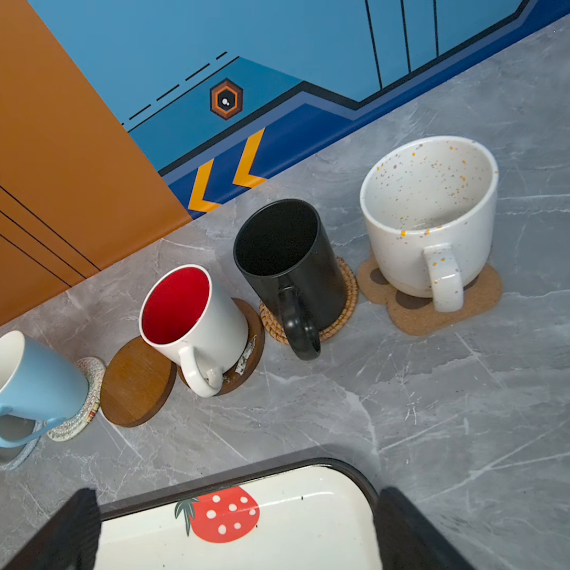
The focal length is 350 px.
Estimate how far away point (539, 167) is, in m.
0.33
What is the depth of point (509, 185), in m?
0.34
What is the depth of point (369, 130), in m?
0.47
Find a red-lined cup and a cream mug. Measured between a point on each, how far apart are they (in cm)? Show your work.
Red-lined cup: pixel (203, 333), depth: about 31.4 cm
Cream mug: pixel (430, 189), depth: about 30.6 cm
Gap across the image: about 23.0 cm
Depth gap = 31.4 - 30.6 = 0.8 cm
Straight-line distance = sqrt(gap across the image^2 + depth gap^2) = sqrt(23.0^2 + 0.8^2) = 23.0 cm
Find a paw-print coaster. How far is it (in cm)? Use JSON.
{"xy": [416, 315], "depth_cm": 31.1}
